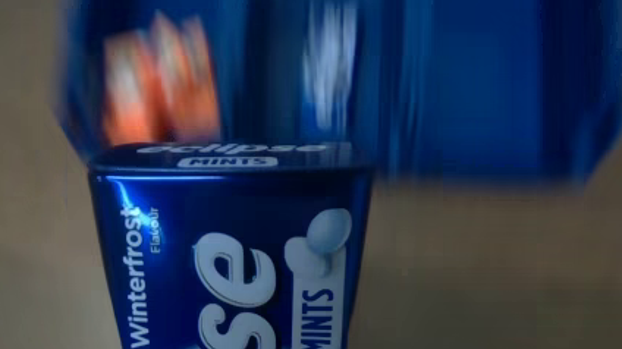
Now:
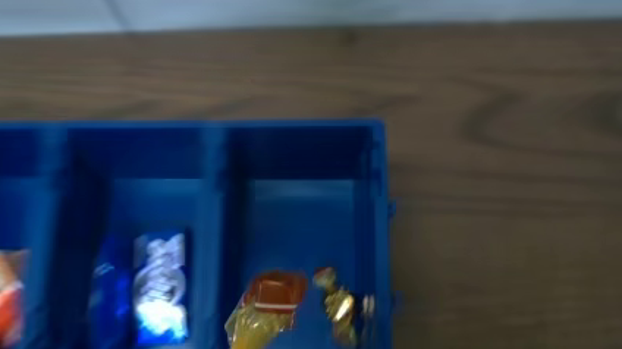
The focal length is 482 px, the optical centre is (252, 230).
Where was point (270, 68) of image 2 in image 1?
out of view
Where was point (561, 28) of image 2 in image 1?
out of view
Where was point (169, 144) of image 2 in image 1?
out of view
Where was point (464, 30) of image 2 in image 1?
out of view
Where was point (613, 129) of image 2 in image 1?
out of view
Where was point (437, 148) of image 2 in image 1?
out of view
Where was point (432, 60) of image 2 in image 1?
out of view
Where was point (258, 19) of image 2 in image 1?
out of view
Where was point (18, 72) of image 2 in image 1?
out of view
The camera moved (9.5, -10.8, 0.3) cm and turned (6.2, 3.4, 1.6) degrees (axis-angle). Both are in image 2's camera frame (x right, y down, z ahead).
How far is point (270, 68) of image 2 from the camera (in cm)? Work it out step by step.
Same point in image 1: out of view, so can't triangulate
Estimated depth ≈ 38.8 cm
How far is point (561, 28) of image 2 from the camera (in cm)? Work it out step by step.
Same point in image 1: out of view, so can't triangulate
Estimated depth ≈ 37.8 cm
